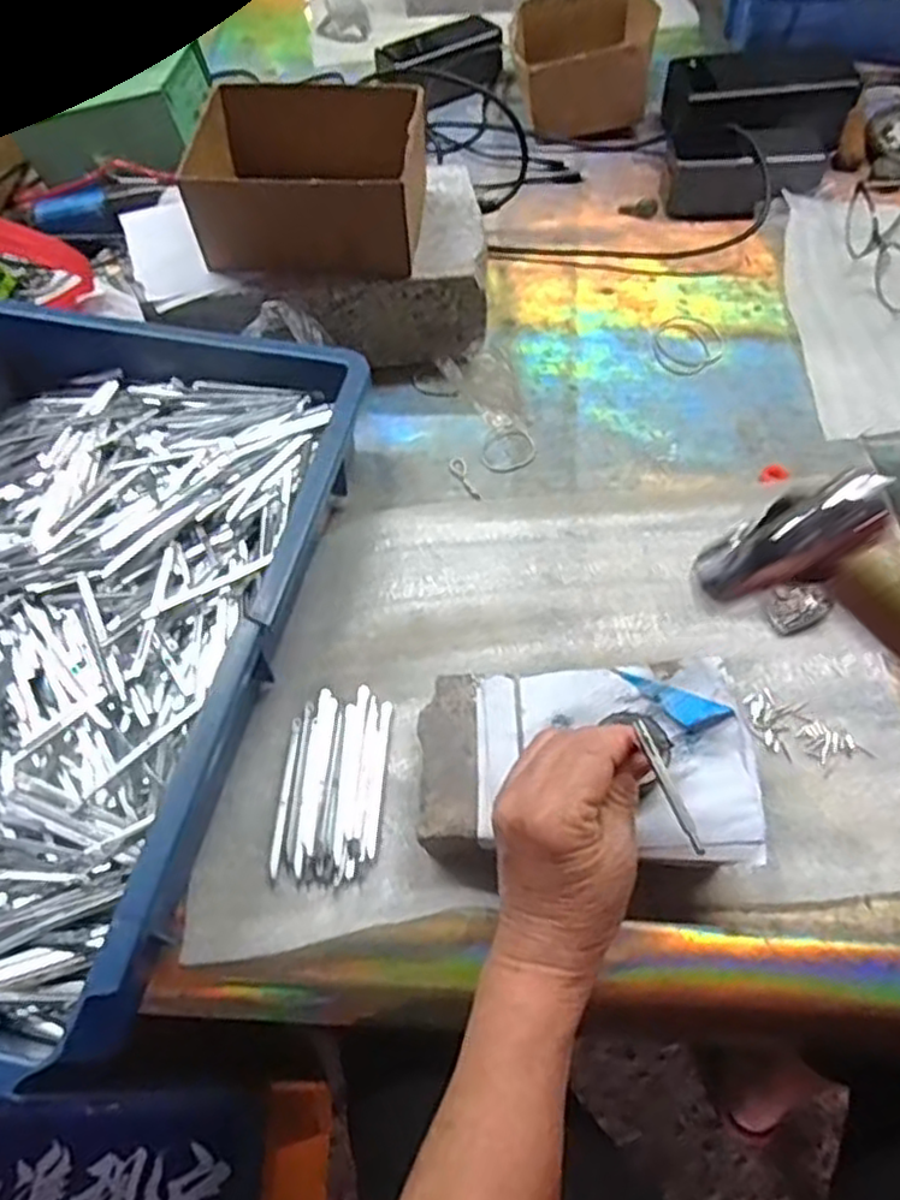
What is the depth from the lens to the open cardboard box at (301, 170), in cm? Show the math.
Edge pixels: (176, 181), (426, 181)
Actual span parallel to the image plane: about 17.7 cm
Span in the image = 426 - 176 = 250 px
Focal length: about 790 px
Distance = focal length * actual span / span in the image = 790 * 17.7 / 250 = 55.9 cm
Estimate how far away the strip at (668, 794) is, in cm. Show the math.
Edge pixels: (635, 719), (700, 857)
Actual span parallel to the image plane: about 6.4 cm
Span in the image = sqrt((700 - 635)^2 + (857 - 719)^2) = 153 px
Distance = focal length * actual span / span in the image = 790 * 6.4 / 153 = 33.0 cm
